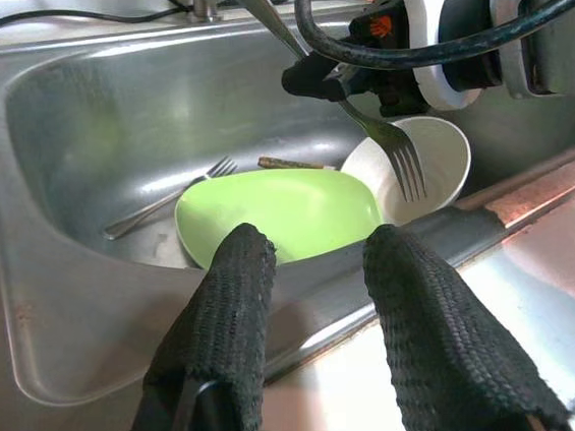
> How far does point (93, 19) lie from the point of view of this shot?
Roughly 0.465m
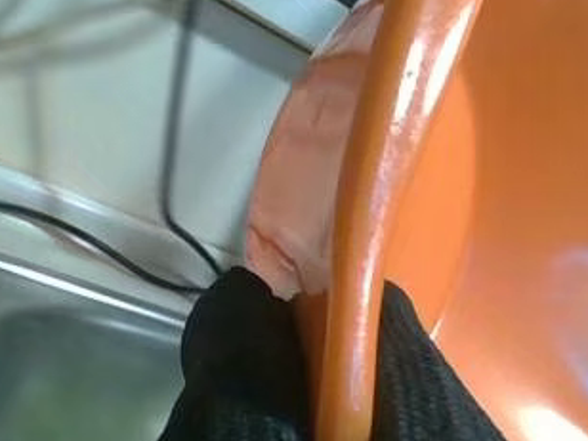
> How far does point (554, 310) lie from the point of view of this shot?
Roughly 0.218m
